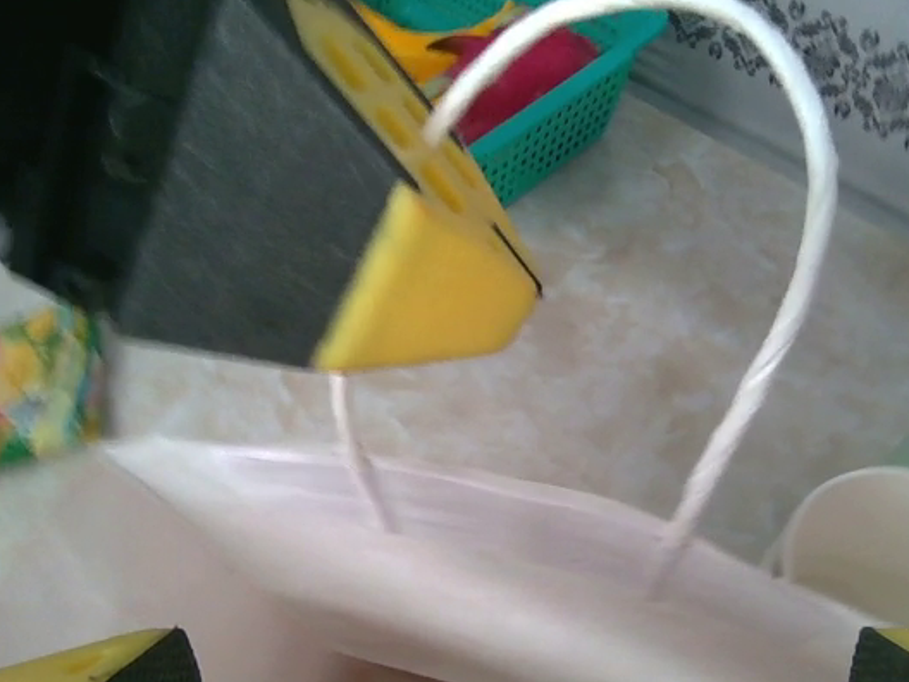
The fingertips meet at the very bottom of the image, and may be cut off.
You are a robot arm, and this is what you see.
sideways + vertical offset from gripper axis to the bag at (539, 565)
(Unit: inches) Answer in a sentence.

The gripper should go 0.2 inches to the right and 1.9 inches down.

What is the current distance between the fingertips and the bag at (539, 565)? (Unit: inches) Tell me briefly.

Around 3.8 inches, I'd say.

